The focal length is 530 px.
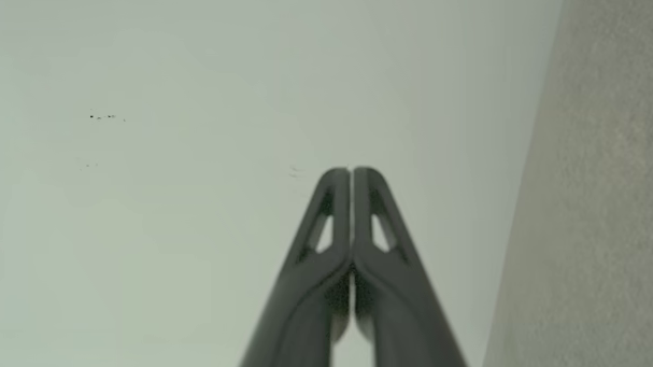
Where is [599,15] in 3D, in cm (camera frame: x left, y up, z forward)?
(-15.9, 9.7, 29.1)

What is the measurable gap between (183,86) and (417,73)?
0.287 metres

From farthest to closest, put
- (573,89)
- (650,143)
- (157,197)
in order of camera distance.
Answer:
(157,197) > (573,89) > (650,143)

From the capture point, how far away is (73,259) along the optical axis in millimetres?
759

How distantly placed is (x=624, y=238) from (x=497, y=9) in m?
0.394

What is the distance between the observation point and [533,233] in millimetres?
403

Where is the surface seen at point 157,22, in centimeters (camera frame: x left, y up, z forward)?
(19.9, 19.1, 61.3)

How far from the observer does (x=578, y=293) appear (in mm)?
322

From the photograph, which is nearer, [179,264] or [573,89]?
[573,89]

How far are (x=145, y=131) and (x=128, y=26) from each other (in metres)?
0.129

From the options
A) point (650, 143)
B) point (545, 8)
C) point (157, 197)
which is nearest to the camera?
point (650, 143)

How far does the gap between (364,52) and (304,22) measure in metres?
0.079

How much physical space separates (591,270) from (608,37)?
0.135 metres

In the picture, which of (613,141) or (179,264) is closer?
(613,141)

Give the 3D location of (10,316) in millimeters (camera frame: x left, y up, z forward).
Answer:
(487, -205, 824)

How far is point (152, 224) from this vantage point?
2.369 ft

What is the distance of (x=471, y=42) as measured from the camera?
60.9cm

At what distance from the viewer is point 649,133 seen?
9.46 inches

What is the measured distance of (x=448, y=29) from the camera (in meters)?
0.601

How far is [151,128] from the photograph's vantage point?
65.7cm

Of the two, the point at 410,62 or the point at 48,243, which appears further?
the point at 48,243

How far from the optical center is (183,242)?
733 mm

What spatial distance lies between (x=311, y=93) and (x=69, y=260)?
1.408 ft
